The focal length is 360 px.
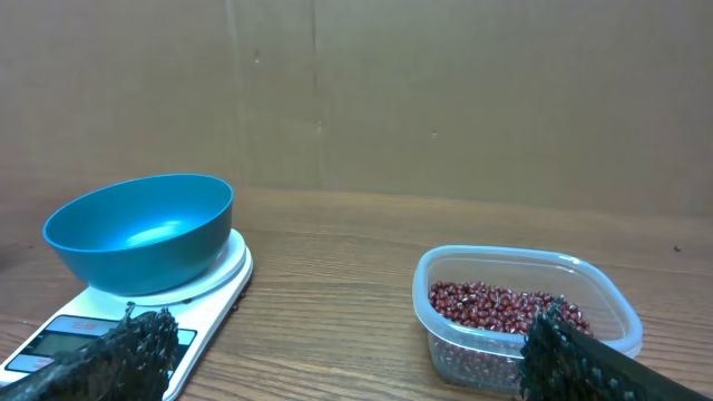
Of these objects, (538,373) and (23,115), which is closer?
(538,373)

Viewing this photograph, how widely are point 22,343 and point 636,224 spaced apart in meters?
0.755

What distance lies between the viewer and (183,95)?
633 millimetres

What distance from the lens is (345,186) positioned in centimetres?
64.3

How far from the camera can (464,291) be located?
330 mm

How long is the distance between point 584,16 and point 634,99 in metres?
0.138

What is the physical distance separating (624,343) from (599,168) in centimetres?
39.7

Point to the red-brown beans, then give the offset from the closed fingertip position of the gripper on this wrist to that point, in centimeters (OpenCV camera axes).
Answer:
(497,306), offset (12.5, 5.9, 21.6)

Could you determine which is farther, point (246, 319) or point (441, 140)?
point (441, 140)

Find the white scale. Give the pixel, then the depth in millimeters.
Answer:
(212, 283), 355 millimeters

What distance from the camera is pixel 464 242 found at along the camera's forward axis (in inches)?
19.25

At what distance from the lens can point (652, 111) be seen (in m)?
0.503

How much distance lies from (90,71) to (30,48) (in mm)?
119

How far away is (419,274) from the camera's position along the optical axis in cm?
30.7

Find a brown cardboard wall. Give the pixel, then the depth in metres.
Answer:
(447, 100), 0.552 metres

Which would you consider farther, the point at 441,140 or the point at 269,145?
the point at 269,145

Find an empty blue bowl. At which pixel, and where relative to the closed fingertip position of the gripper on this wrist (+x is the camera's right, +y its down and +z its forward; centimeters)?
(140, 227), offset (-24.7, -0.1, 32.3)

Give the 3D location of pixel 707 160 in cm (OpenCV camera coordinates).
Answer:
(50.8, -5.4, 51.4)

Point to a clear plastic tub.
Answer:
(595,295)

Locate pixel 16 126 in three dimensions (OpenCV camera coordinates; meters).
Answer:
(-0.687, -0.147, 0.730)

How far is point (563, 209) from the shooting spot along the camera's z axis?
0.575m

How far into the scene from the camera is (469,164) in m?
0.584
